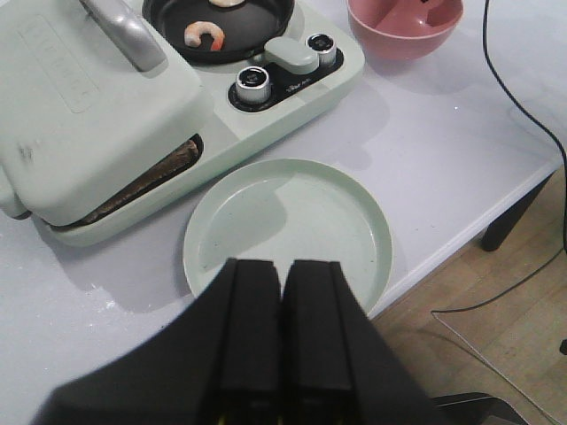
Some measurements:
At what distance from the camera does the surface at (16, 241) appear?
=> 41.1 cm.
Which is more close to camera, the surface at (213, 62) or the surface at (306, 402)?
=> The surface at (306, 402).
Which sits further from the lens, the surface at (16, 95) or the surface at (360, 62)?
=> The surface at (360, 62).
How far back from the lens is the surface at (66, 104)?
=> 34.6 cm.
